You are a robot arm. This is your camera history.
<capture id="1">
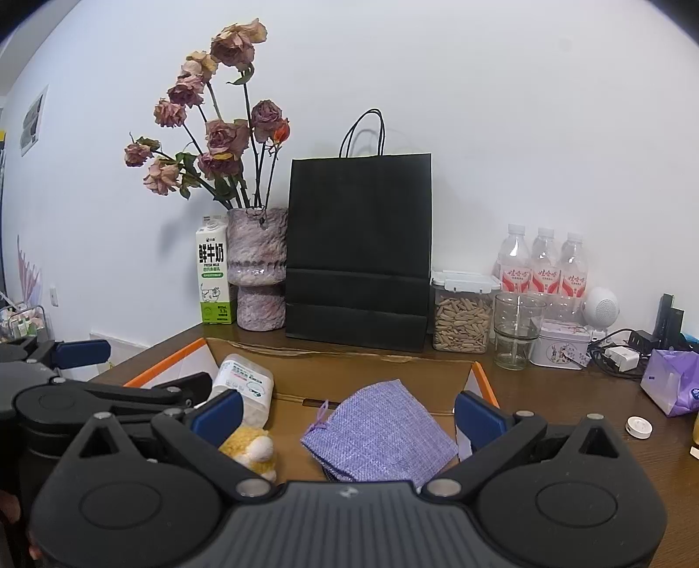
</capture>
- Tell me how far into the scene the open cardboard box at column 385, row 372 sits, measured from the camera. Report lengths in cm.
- about 36.1 centimeters
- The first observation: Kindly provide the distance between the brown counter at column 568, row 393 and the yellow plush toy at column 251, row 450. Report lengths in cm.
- about 43.0 centimeters
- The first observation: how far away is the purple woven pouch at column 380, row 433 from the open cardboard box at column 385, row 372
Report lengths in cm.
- about 12.2 centimeters
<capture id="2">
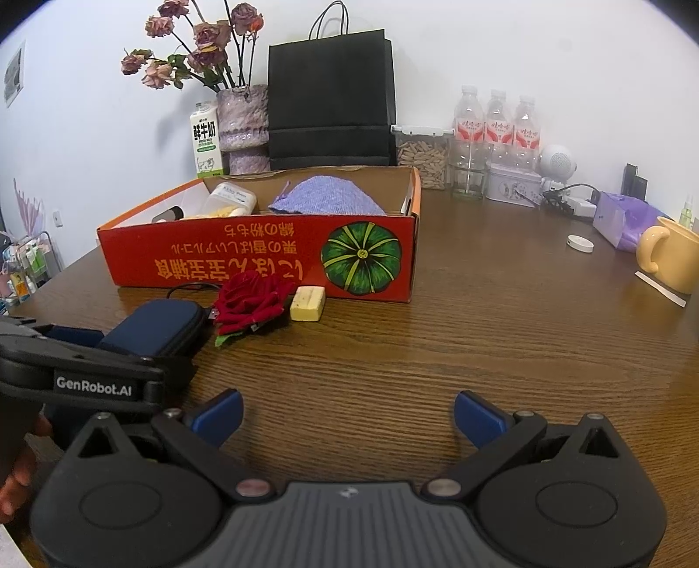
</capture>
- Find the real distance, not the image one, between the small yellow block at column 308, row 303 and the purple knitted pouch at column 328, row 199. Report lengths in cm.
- about 13.7 centimeters
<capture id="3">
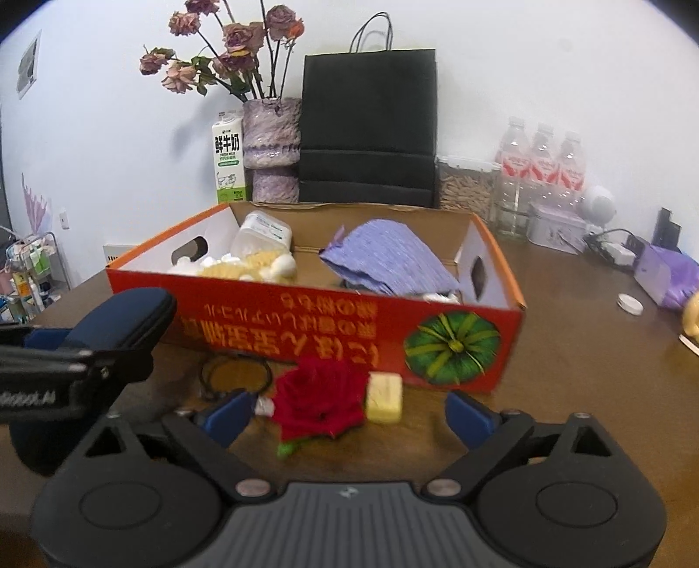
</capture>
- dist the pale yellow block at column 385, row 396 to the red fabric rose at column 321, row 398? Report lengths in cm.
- about 4.5 centimeters
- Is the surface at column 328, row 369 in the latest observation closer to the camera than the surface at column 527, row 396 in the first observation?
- yes
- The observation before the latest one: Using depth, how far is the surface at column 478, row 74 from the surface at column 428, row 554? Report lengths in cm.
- about 78.4 centimeters
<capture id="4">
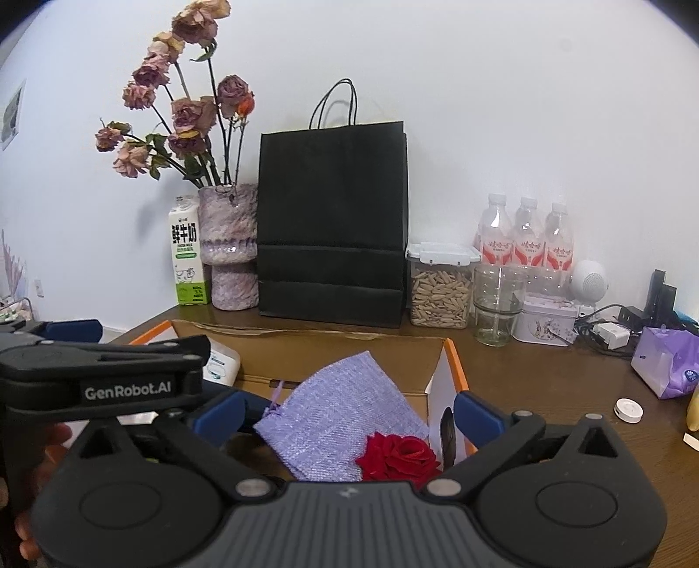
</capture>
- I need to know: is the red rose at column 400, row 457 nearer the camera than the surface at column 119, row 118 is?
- yes
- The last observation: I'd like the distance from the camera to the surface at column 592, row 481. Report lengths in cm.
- about 4.7 centimeters
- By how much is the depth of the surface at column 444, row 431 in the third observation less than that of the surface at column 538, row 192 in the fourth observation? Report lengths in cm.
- 32.1 centimeters
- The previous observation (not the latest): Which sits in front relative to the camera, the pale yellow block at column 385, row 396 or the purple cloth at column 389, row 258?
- the pale yellow block
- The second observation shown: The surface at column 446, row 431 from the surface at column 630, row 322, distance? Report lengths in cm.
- about 23.3 centimeters
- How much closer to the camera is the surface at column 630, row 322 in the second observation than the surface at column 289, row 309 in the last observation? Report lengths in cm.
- 35.5 centimeters
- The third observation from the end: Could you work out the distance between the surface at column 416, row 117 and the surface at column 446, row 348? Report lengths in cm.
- about 62.2 centimeters
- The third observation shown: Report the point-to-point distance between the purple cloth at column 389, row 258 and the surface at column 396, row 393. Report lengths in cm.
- about 12.2 centimeters
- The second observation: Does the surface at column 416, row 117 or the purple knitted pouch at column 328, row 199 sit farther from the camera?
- the surface at column 416, row 117
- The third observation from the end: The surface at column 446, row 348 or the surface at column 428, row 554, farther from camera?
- the surface at column 446, row 348
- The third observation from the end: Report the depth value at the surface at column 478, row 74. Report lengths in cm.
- about 52.0 centimeters
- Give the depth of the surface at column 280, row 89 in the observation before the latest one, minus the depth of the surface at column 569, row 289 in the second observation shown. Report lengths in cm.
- 30.8 centimeters
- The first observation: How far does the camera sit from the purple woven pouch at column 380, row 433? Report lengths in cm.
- about 24.3 centimeters
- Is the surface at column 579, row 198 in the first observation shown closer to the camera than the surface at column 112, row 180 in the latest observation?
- yes
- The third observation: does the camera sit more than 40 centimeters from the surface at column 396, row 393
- no
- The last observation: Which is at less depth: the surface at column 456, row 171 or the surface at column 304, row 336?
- the surface at column 304, row 336
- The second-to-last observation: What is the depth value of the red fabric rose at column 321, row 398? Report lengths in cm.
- about 17.8 centimeters
